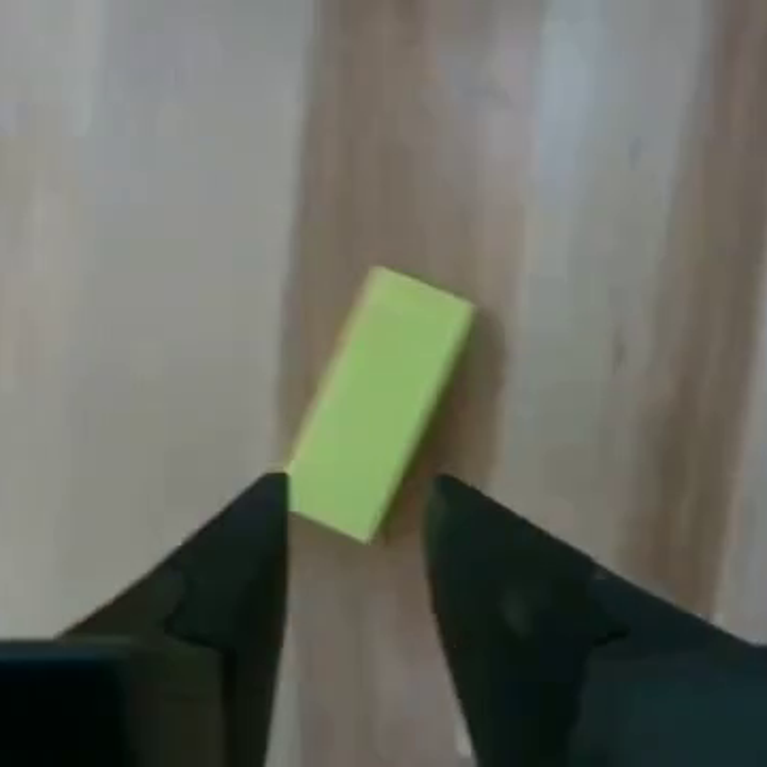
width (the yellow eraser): 2cm
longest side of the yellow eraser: 5cm
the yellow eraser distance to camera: 12cm
